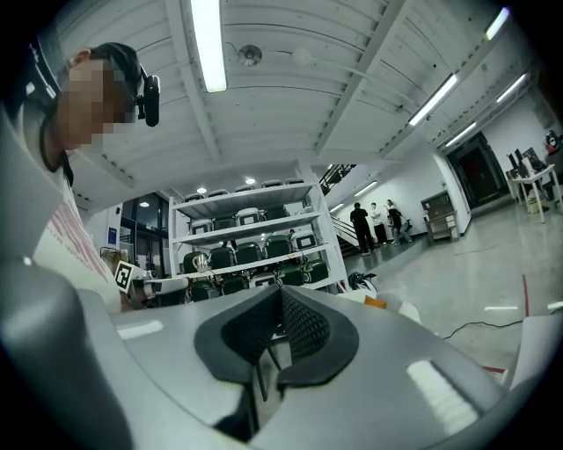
The surface at (239, 256) — depth, in meters? Answer in a sentence. The surface at (239, 256) has a depth from the camera of 1.50 m.
Is the surface at (211, 172) less than 4 m from the camera? Write 1 for yes and 0 for no. 1
The surface at (307, 155) — depth, in meters? Answer in a sentence. Along the camera's viewing axis, the surface at (307, 155) is 2.48 m out.
For the surface at (391, 145) and the surface at (175, 282), which is farther from the camera? Answer in a sentence. Between the surface at (391, 145) and the surface at (175, 282), the more distant from the lens is the surface at (391, 145).
checking depth order, the surface at (383, 241) or the surface at (350, 144) nearer the camera? Answer in a sentence. Comparing the surface at (383, 241) with the surface at (350, 144), the nearer to the camera is the surface at (350, 144).
Quick check: how far is the surface at (211, 172) from the surface at (239, 256), in meters? Answer in a sentence. The estimated distance from the surface at (239, 256) to the surface at (211, 172) is 1.63 m.
